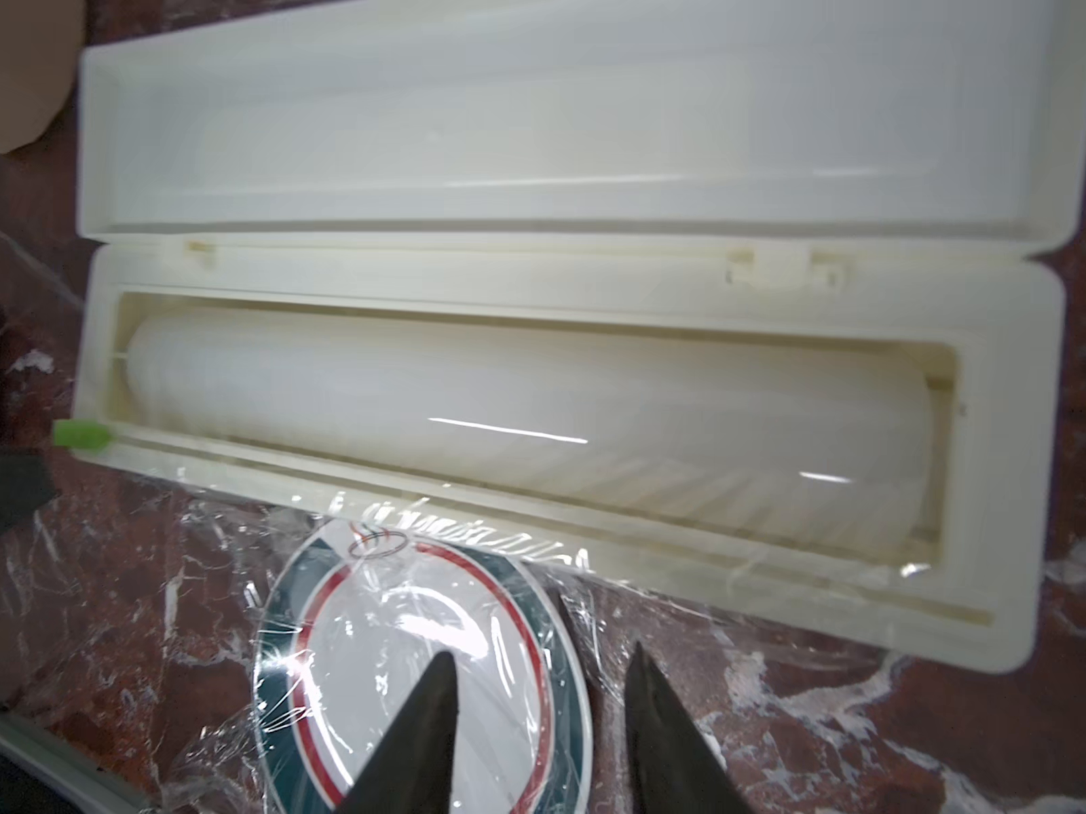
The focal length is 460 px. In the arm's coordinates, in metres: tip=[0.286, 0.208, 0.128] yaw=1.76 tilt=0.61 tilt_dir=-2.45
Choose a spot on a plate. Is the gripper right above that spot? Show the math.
Plate: pixel (383, 597)
Where the gripper would land: (590, 595)
Offset right in the image ≈ -0.126 m
Offset up in the image ≈ -0.034 m
Image right, in the arm's axes = (cos(yaw), sin(yaw)) = (cos(1.76), sin(1.76)) = (-0.188, 0.982)
Image up, in the arm's axes = (-sin(yaw), cos(yaw)) = (-0.982, -0.188)
Move = offset right × image right + offset up × image up = -0.126 × (-0.188, 0.982) + (-0.034) × (-0.982, -0.188) = (0.057, -0.117) m
New position = tip + move = (0.286, 0.208) + (0.057, -0.117) = (0.343, 0.091) m
Distance to move = √(0.057² + (-0.117)²) = 0.130 m
Lined up (within 0.02 m)? 0.130 ≥ 0.02, so no
